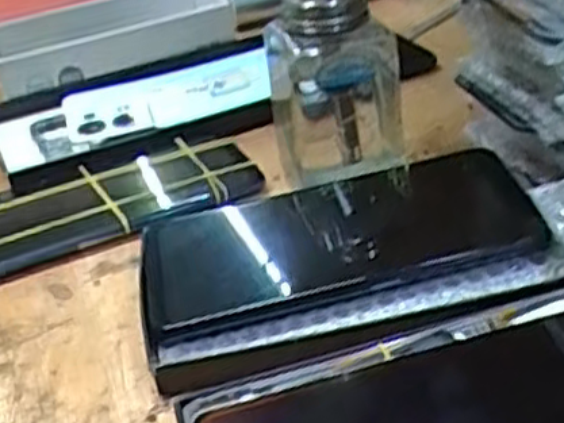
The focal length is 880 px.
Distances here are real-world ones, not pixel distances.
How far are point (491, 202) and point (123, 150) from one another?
19.4 centimetres

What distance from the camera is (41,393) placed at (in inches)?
13.29

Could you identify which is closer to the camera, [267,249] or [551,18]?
[551,18]

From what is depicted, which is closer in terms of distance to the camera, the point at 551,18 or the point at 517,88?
the point at 551,18

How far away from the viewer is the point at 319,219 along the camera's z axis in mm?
421

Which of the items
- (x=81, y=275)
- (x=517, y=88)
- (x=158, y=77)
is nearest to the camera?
(x=517, y=88)

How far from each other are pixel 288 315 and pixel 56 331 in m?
0.101

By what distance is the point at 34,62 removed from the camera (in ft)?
1.730

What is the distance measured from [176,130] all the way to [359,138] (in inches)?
4.79

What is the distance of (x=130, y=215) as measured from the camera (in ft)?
1.375

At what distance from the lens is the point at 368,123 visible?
15.99 inches

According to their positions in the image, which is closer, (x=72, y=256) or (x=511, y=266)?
(x=511, y=266)

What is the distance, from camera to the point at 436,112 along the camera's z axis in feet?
1.540

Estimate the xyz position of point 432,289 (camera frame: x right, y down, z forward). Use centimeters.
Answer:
(5.7, 3.0, 33.5)

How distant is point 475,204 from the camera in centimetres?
44.7

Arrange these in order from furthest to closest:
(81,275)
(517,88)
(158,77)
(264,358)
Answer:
(158,77), (81,275), (517,88), (264,358)

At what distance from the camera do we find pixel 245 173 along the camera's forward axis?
0.440 meters

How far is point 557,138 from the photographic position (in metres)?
0.341

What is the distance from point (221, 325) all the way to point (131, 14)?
0.959ft

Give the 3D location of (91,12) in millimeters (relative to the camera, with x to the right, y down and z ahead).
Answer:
(-118, -123, 550)

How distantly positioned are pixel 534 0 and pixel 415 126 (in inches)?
4.97

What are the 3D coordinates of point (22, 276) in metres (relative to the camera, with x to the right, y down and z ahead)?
(-0.117, 0.029, 0.404)

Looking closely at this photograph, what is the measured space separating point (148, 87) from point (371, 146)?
0.177 metres
